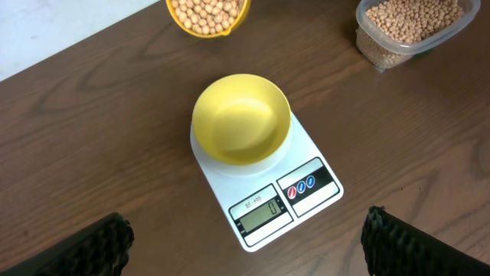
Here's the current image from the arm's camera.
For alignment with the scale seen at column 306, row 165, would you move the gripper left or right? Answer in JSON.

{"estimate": "right"}

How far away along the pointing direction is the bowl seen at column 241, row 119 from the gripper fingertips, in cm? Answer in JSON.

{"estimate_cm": 24}

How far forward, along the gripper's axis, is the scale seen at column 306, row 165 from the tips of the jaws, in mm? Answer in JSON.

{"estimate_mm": 215}

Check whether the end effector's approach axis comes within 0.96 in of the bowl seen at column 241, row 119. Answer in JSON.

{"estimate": false}

